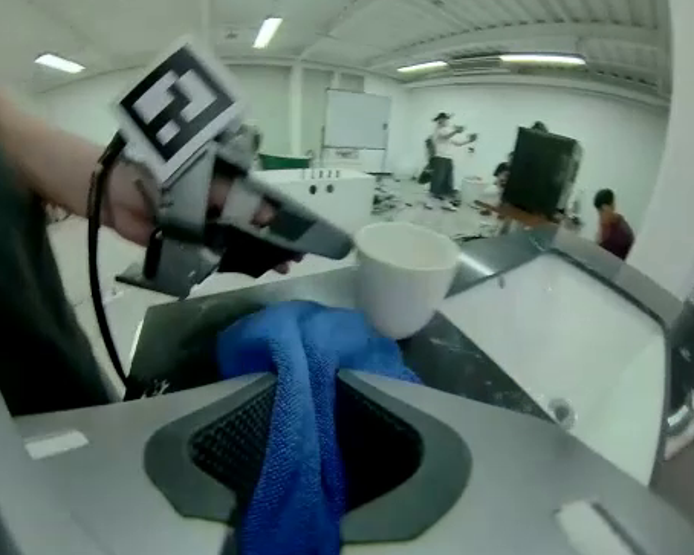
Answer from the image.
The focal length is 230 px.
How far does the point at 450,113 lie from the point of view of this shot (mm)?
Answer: The camera's distance to the point at 450,113 comes out to 4137 millimeters.
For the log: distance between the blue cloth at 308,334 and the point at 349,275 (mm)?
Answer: distance from the blue cloth at 308,334 to the point at 349,275 is roughly 171 millimeters
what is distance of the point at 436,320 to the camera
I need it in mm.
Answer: The point at 436,320 is at a depth of 232 millimeters.
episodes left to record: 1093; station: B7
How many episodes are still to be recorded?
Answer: 1093 episodes.
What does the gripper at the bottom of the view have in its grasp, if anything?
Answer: A blue cloth.
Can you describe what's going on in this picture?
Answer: A wrist-view camera looks over a gripper with a blue cloth in it, near a white cup and a white basin, while another hand-held device with a black-and-white marker reaches in and people are in the bright room behind.
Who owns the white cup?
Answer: I can't tell from the photo.
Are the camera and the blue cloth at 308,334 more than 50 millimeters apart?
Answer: Yes.
